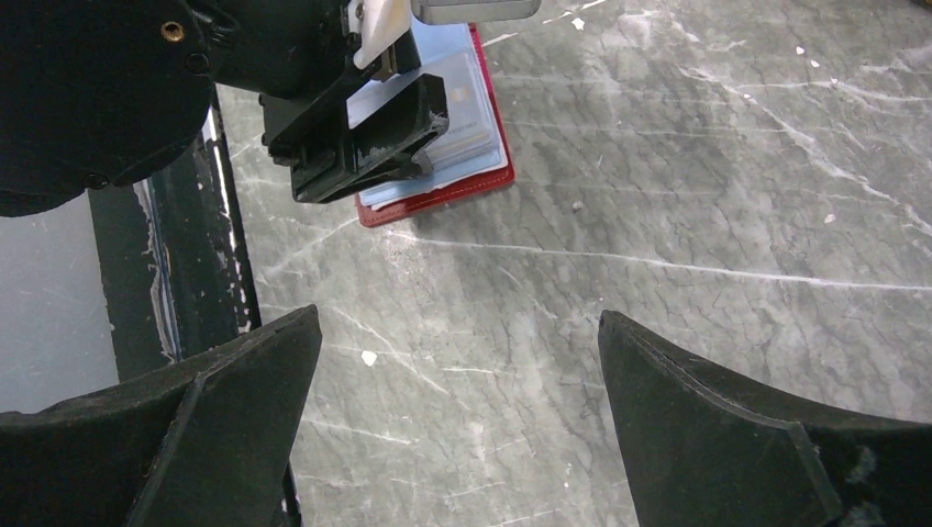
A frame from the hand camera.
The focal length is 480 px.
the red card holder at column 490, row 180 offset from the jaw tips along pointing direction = 13.9 centimeters
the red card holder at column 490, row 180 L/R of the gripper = Right
